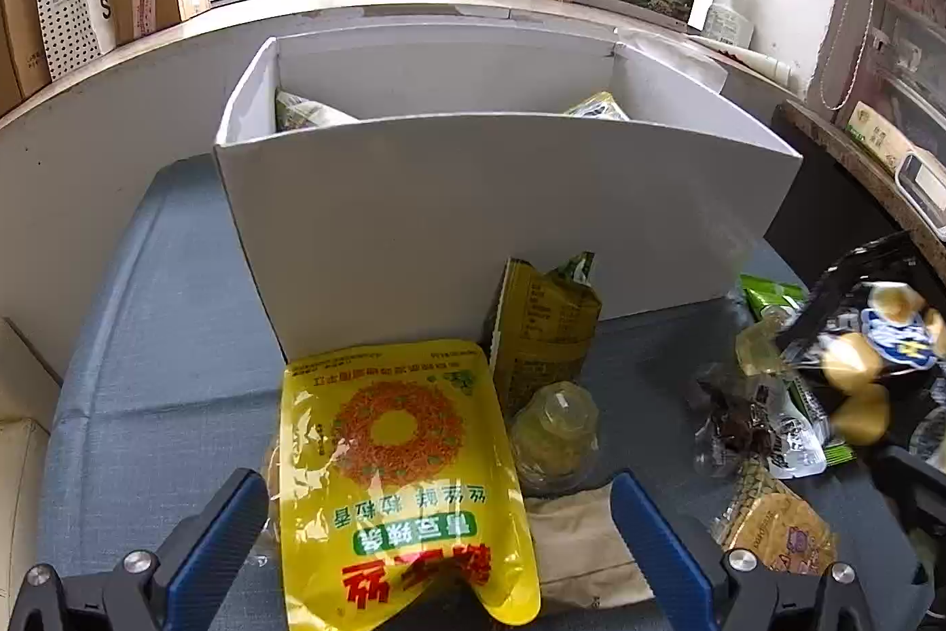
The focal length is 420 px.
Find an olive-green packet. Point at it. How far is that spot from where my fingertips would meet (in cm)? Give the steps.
Where the fingertips would meet: pixel (442, 460), depth ≈ 13.1 cm
Olive-green packet: pixel (545, 322), depth ≈ 16.6 cm
Ahead = object depth − fingertip depth = 16.6 − 13.1 = 3.5 cm
Right of the fingertips ≈ 4.2 cm
Down from the fingertips ≈ -4.6 cm
Total distance = √(ahead² + right² + down²) = √(3.5² + 4.2² + (-4.6)²) = 7.1 cm
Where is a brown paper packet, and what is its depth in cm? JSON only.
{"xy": [586, 553], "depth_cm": 13.3}
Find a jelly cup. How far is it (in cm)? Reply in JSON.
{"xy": [555, 431], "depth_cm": 15.3}
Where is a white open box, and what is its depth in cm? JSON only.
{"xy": [504, 221], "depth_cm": 14.9}
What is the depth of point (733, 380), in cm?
19.7
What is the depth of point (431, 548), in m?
0.112
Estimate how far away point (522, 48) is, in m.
0.261
